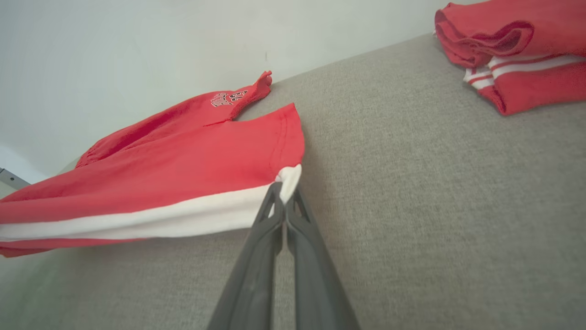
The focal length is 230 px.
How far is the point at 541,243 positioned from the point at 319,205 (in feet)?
0.39

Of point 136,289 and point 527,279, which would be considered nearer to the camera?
point 527,279

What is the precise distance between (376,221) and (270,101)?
8.84 inches

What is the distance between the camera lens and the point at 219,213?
0.15m

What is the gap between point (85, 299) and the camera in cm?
16.9

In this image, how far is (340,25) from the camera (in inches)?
17.02

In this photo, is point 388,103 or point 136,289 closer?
point 136,289

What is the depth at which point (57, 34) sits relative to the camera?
0.47 metres

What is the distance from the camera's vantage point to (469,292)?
103mm

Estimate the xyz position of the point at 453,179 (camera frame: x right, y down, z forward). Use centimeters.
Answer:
(10.0, -0.2, 13.9)

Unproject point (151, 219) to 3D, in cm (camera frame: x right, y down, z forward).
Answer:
(-10.1, 2.6, 15.9)

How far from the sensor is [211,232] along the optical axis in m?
0.16

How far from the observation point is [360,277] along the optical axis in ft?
0.40

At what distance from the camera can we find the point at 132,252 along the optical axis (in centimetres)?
18.3

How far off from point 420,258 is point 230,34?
20.64 inches

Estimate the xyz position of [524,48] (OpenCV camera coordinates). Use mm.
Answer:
(148, -87, 136)

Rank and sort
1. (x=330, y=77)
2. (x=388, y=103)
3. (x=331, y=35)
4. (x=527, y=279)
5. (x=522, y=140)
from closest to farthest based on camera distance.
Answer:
(x=527, y=279)
(x=522, y=140)
(x=388, y=103)
(x=330, y=77)
(x=331, y=35)

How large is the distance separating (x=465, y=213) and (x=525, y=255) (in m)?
0.03

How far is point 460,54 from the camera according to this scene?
0.682 feet

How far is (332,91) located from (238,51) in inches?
12.99

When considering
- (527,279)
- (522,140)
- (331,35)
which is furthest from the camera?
(331,35)

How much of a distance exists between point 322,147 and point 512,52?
0.478ft

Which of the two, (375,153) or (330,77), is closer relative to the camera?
(375,153)
